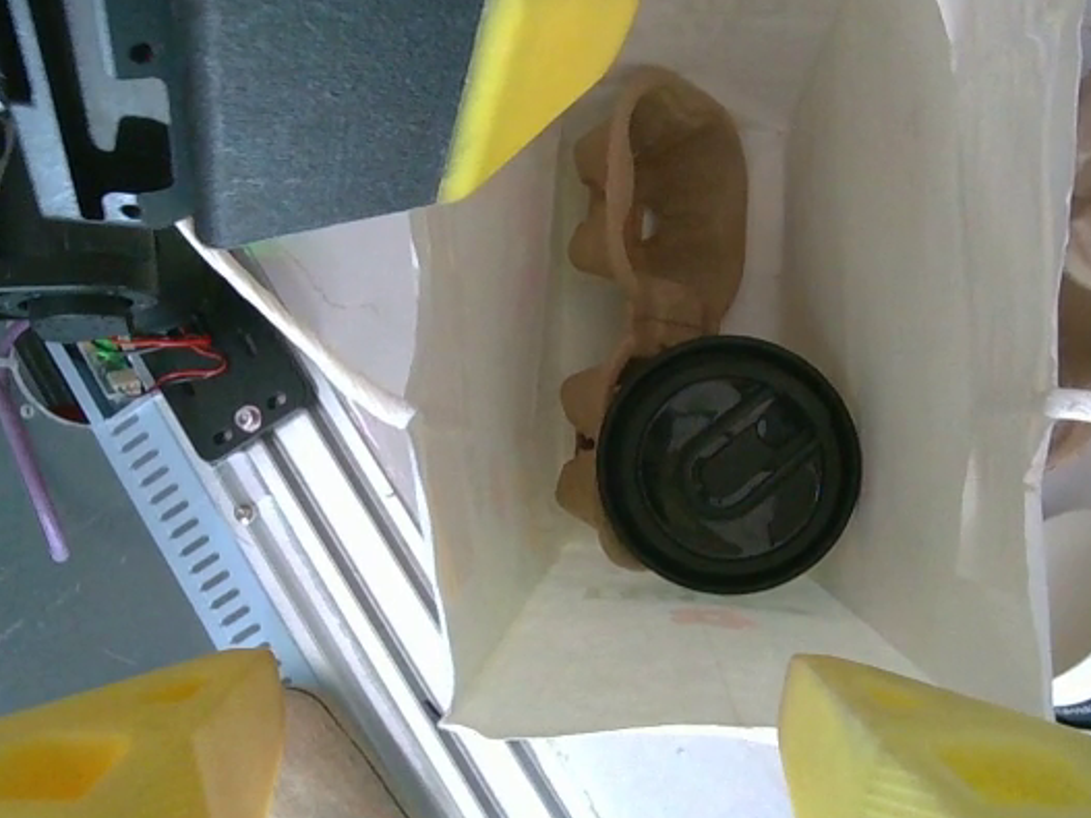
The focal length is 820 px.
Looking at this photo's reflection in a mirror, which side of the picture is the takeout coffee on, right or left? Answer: left
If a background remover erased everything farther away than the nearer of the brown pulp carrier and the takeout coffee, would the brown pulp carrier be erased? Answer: yes
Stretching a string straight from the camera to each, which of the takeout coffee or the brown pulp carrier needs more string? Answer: the brown pulp carrier
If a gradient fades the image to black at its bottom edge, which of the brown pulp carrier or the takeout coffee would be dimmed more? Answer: the takeout coffee
